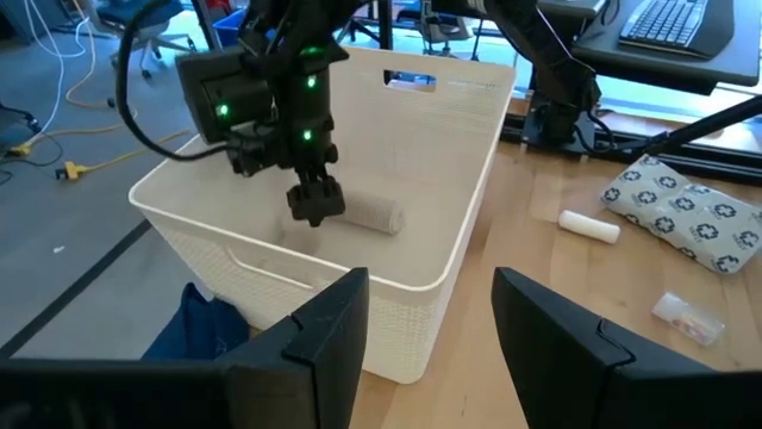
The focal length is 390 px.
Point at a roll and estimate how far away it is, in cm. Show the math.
Location: (370, 215)
Edge pixels: (366, 228), (374, 195)
Size in pixels = √((374 − 366)² + (228 − 195)²) = 34 px
Physical size ≈ 5.0 cm
Distance from the camera = focal length × physical size ÷ size in pixels = 390 × 5.0 ÷ 34 = 57.4 cm
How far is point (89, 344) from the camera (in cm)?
139.7
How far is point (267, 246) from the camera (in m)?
0.292
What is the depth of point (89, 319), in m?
1.471
